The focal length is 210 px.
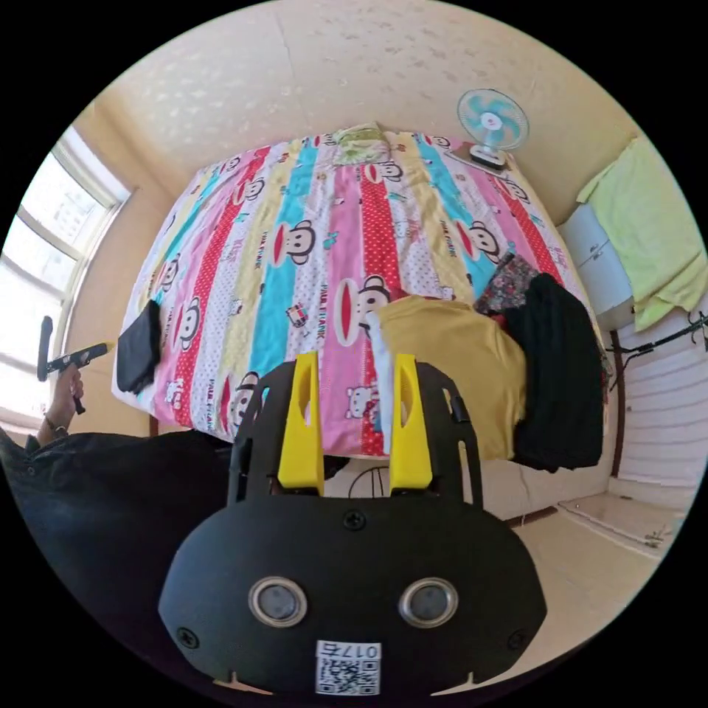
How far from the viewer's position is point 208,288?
1.995 ft

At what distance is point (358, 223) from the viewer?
0.604 m

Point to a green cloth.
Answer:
[649,221]

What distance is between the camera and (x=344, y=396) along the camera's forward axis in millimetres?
490

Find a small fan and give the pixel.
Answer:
(493,122)

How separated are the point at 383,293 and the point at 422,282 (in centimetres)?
12.3

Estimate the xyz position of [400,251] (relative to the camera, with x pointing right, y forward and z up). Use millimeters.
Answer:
(132, 570, 342)

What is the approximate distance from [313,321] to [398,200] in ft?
1.866

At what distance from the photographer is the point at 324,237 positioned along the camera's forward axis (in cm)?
60.1

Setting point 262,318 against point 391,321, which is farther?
point 262,318

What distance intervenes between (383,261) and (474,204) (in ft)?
1.786

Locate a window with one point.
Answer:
(44, 281)

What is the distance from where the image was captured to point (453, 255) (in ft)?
1.858

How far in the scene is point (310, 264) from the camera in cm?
58.4

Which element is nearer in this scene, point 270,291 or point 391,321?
point 391,321

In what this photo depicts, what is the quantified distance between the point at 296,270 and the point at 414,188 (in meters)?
0.589

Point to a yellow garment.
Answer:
(456, 368)

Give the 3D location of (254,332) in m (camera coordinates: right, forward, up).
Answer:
(-0.297, 0.554, 0.089)

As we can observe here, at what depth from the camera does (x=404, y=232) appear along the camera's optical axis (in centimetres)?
58.5

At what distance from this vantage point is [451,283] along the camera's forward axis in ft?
1.792
